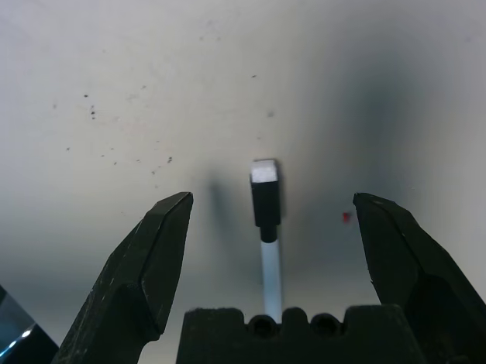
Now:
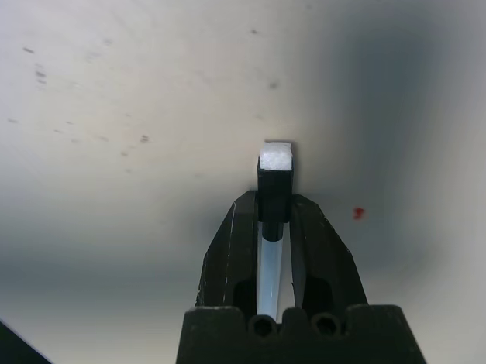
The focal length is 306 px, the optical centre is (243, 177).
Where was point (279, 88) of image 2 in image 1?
[275, 117]
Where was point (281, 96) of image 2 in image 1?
[277, 123]
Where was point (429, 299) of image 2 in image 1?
hidden
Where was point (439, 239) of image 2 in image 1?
hidden
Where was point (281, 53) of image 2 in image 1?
[275, 92]
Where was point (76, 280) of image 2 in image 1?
hidden
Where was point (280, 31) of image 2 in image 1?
[274, 76]
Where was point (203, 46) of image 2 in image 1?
[216, 88]
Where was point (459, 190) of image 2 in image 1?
[425, 194]
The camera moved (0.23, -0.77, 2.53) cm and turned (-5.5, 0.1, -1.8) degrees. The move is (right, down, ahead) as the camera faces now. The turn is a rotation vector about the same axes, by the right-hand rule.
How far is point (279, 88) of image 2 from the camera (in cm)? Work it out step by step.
In image 1: (275, 117)
Lens distortion: small
Without the rotation = (275, 117) rotated by (5.5, -0.1, 1.8) degrees = (278, 87)
Parallax in x = 278 - 279 = -1 px, too small to triangulate
Depth by eye ≈ 9.1 cm
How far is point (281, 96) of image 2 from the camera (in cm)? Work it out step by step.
In image 1: (277, 123)
Lens distortion: small
Without the rotation = (277, 123) rotated by (5.5, -0.1, 1.8) degrees = (279, 93)
Parallax in y = 93 - 96 = -3 px, too small to triangulate
Depth by eye ≈ 9.2 cm
